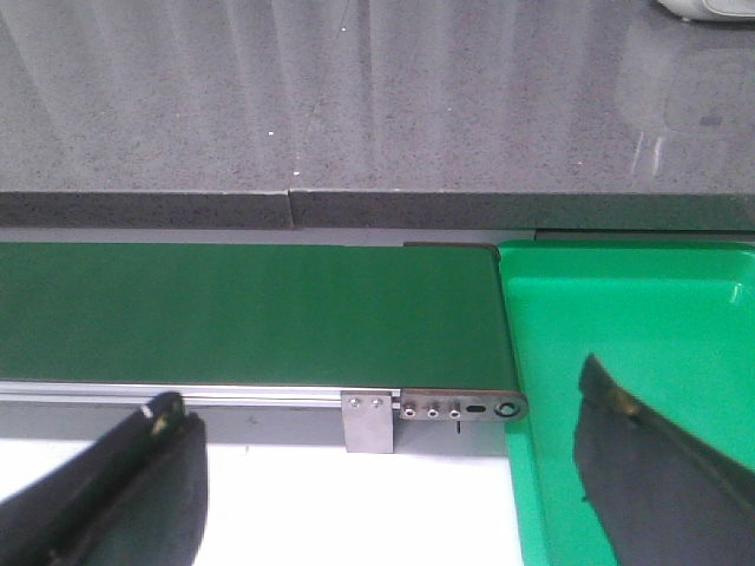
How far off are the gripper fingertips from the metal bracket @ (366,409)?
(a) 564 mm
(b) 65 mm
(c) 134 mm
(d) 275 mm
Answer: (d)
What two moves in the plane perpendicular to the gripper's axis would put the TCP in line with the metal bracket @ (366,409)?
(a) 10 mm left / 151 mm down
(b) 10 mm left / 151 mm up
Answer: (a)
